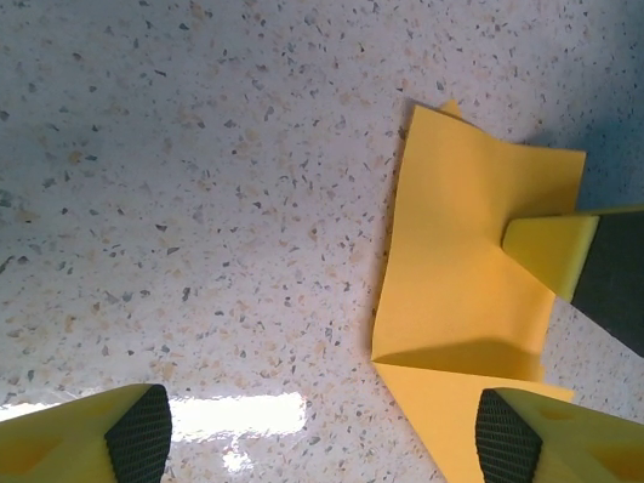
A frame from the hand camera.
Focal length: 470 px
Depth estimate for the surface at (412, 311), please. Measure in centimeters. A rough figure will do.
19
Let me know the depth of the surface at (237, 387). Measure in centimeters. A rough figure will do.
16
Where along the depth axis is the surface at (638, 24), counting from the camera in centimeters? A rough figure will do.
25
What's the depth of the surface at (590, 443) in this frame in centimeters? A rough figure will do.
7
